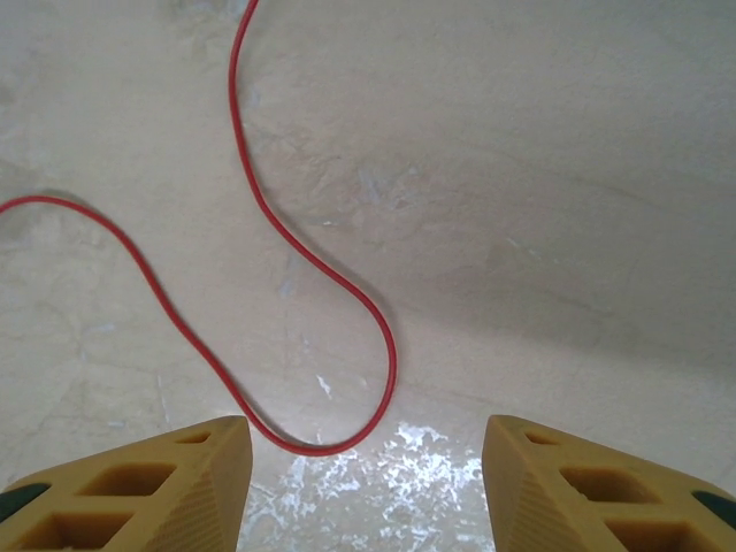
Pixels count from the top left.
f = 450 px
In this image, the depth of the spot at pixel column 554, row 320 is roughly 17.2 centimeters.
The camera is separated from the spot at pixel column 83, row 79 by 22.6 centimeters.
Between the spot at pixel column 83, row 79 and the spot at pixel column 554, row 320, the distance is 24.9 centimeters.
The spot at pixel column 230, row 223 has a depth from the camera of 20.5 centimeters.
